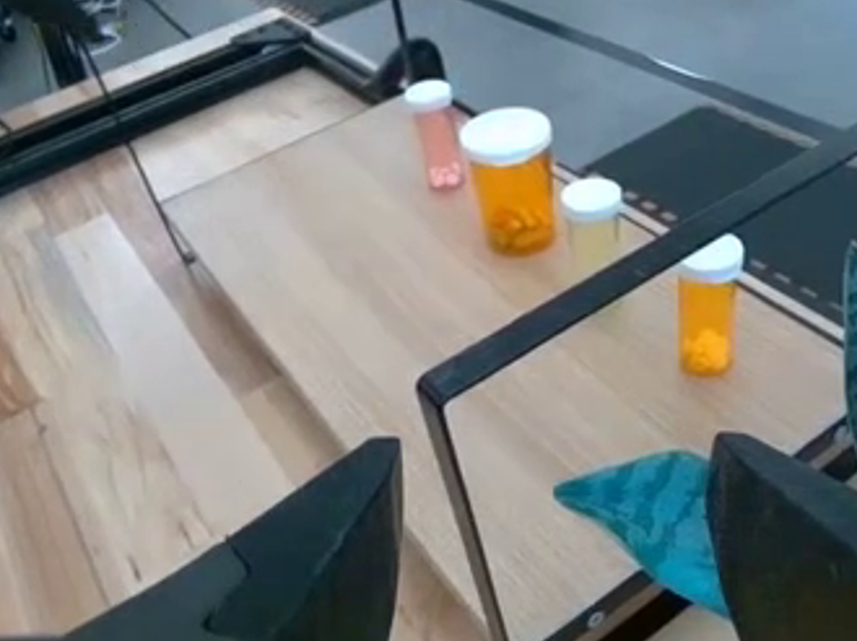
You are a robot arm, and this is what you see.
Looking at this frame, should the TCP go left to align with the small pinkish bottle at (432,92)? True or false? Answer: True.
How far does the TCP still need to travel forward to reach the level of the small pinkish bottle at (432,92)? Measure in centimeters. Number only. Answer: 40.1
